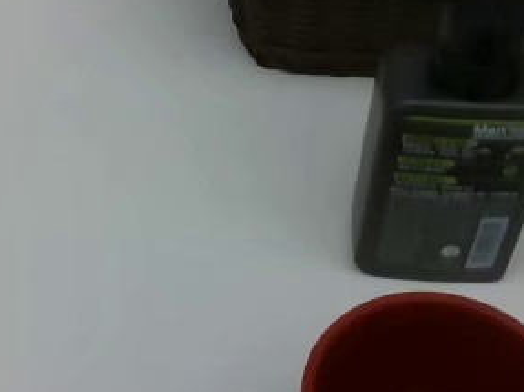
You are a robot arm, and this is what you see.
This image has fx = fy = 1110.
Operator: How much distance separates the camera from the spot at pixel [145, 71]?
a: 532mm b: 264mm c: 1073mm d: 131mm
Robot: a
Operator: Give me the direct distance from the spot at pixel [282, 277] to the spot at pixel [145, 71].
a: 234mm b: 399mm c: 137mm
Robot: c
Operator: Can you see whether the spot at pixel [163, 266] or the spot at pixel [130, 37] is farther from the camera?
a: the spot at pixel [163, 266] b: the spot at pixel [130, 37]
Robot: b
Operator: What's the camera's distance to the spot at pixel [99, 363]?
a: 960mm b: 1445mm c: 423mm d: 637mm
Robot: c
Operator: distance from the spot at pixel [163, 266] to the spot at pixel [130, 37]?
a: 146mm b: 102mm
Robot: a
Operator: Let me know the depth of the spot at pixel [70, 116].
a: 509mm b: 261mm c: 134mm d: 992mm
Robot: a
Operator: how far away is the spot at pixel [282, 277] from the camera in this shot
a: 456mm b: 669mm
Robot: a
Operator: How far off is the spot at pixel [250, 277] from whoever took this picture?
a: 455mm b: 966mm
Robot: a
